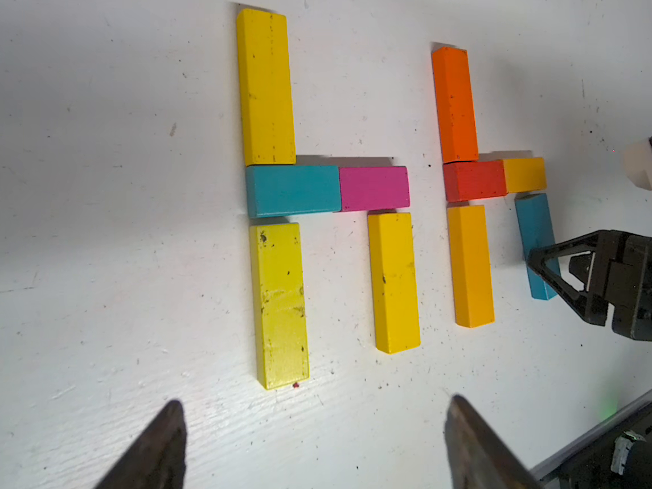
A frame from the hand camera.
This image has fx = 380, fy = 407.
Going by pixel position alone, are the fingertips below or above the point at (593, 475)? Above
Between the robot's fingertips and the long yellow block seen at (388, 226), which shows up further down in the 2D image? The robot's fingertips
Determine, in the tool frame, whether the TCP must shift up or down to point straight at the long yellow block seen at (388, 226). Down
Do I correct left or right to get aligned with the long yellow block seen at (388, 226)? Right
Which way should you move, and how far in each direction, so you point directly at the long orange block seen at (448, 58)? Right 11.2 centimeters, up 4.2 centimeters
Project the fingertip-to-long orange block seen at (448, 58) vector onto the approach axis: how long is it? 26.6 centimeters
